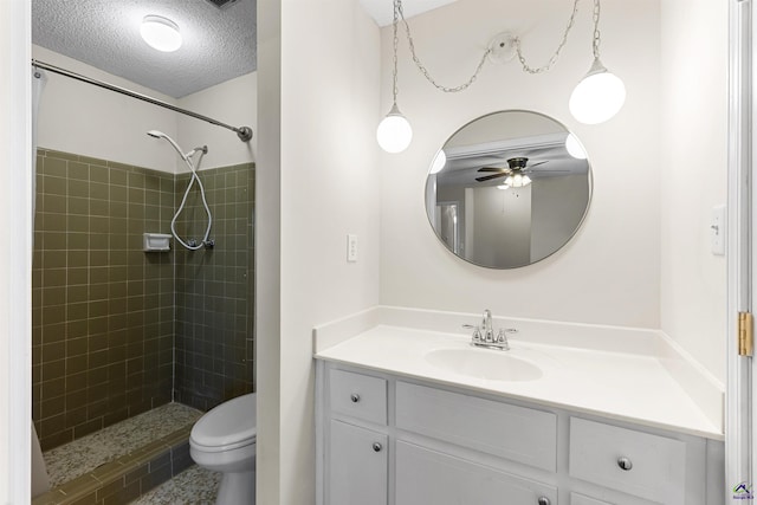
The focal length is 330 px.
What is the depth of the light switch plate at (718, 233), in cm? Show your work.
Edges: (718, 205), (717, 255)
Physical size ≈ 12.3 cm
Apparent size = √((718 - 717)² + (255 - 205)²) = 50 px
Depth = focal length · physical size / apparent size = 330 · 12.3 / 50 = 81.2 cm
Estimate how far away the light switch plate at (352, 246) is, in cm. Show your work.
Edges: (352, 234), (352, 262)
Physical size ≈ 13.5 cm
Apparent size = 262 - 234 = 28 px
Depth = focal length · physical size / apparent size = 330 · 13.5 / 28 = 159.1 cm
